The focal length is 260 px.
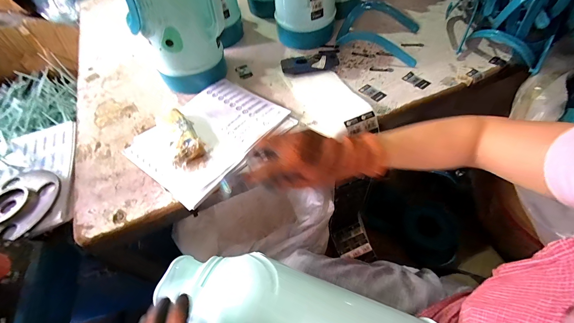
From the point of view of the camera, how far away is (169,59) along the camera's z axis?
1.740 ft

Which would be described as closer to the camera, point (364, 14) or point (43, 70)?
point (364, 14)

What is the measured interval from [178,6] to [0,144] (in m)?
0.464

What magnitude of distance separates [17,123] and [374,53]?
1.126m

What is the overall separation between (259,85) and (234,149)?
0.215m

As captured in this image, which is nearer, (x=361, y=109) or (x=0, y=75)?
(x=361, y=109)

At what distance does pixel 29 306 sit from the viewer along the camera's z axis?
1.146 ft

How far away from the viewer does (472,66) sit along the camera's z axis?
0.582 metres

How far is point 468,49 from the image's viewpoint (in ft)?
2.079

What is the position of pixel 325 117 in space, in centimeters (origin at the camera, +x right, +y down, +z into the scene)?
(7.7, -8.8, 51.8)

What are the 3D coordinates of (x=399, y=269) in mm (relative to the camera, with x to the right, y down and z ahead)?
(194, 186, 443)

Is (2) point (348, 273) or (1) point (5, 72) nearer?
(2) point (348, 273)

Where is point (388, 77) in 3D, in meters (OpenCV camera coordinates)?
(0.230, -0.191, 0.585)

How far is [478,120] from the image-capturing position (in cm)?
33.6

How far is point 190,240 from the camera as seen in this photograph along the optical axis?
540 millimetres

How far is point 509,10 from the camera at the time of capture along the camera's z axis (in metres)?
0.499

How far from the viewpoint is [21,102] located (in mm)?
873

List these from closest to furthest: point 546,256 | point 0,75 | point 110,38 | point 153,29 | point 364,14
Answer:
point 546,256
point 153,29
point 364,14
point 110,38
point 0,75

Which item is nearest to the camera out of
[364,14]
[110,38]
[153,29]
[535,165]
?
[535,165]

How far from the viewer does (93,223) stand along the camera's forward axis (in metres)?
0.412

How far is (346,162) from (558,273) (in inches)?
7.65

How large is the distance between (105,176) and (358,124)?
0.482m

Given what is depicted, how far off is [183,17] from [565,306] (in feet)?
2.094
